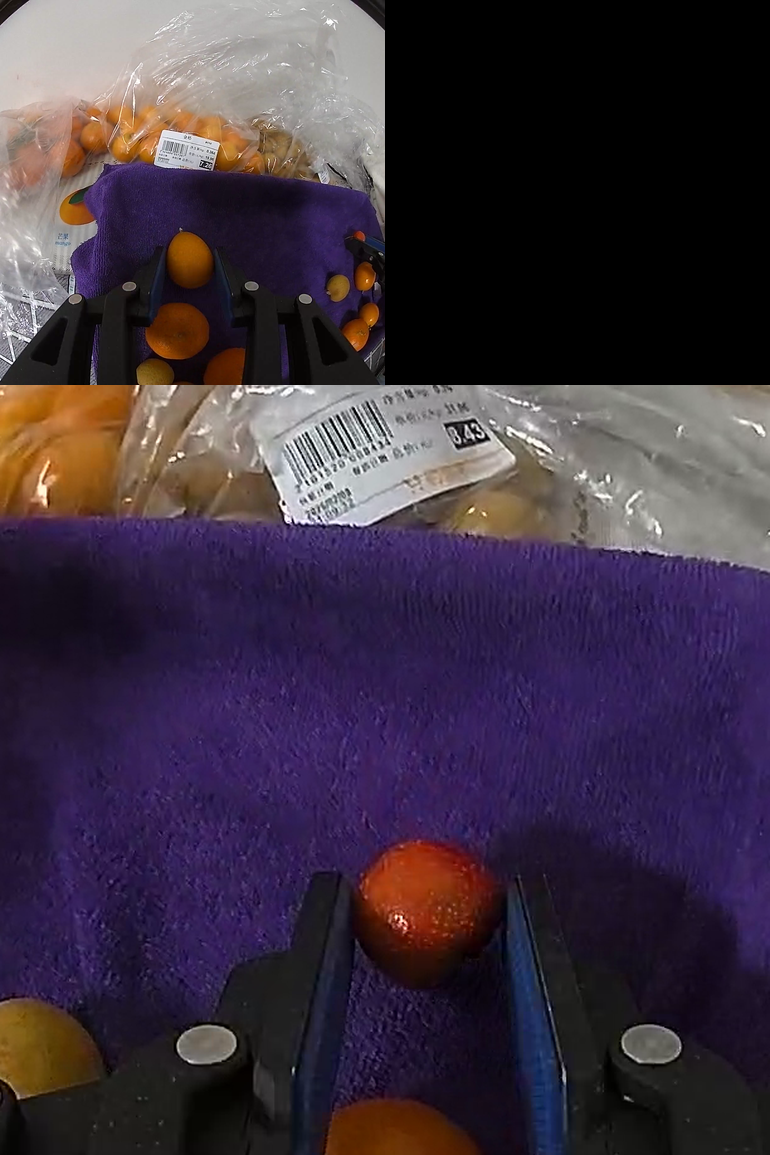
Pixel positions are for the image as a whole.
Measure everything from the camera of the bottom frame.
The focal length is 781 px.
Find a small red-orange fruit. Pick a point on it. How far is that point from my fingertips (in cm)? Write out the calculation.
Where the fingertips would meet: at (434, 913), depth ≈ 12.9 cm
Small red-orange fruit: at (425, 909), depth ≈ 10.9 cm
Forward = object depth - fingertip depth = 10.9 - 12.9 = -2.0 cm
Right of the fingertips ≈ -0.1 cm
Down from the fingertips ≈ -0.6 cm
Total distance = √(forward² + right² + down²) = √((-2.0)² + (-0.1)² + (-0.6)²) = 2.1 cm
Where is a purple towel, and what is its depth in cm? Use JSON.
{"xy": [226, 701], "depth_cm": 16.1}
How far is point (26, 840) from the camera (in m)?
0.153
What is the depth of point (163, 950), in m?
0.136
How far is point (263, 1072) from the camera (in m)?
0.074
